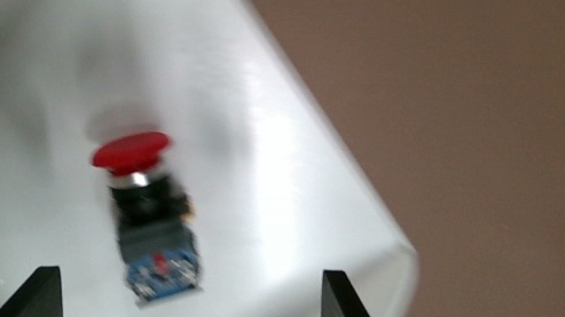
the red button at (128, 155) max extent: 1.7 inches.
